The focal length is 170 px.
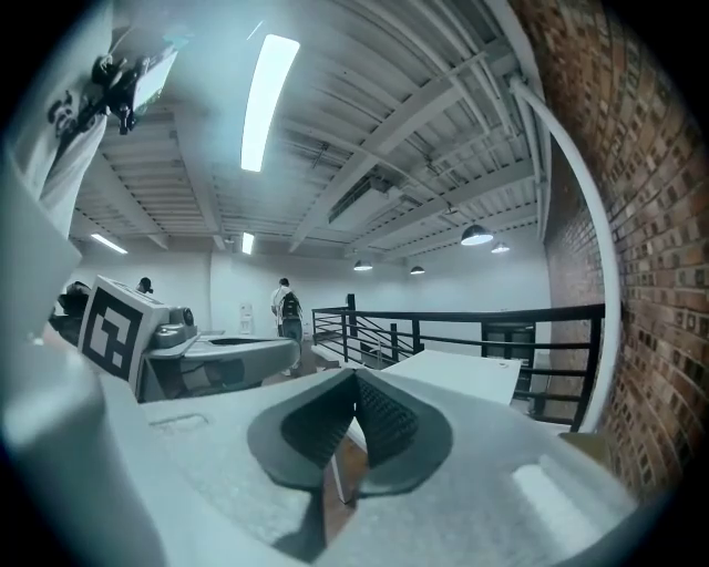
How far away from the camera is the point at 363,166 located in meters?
1.763

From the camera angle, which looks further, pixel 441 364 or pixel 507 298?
pixel 507 298

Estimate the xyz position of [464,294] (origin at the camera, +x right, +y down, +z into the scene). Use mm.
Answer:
(3907, 368, 5443)

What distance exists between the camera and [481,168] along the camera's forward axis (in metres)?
2.016

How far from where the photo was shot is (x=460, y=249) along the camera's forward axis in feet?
18.247

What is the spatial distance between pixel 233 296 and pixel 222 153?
3384 millimetres

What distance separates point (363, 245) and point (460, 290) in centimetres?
391.0

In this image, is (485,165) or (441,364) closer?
(441,364)

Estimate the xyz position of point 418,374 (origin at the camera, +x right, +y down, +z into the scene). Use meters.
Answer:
(0.305, 0.452, 0.745)

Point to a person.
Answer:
(290, 310)

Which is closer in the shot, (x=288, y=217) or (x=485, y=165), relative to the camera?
(x=485, y=165)

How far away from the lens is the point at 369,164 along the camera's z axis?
1725 millimetres

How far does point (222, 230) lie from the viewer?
2979mm

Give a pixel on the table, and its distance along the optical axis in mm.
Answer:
(472, 374), 640 mm

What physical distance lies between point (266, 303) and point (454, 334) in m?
6.411

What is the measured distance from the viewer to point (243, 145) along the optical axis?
0.960 meters

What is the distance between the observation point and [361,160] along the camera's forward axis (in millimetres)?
1709

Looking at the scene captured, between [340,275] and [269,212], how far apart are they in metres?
2.982

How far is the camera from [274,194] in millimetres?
2516
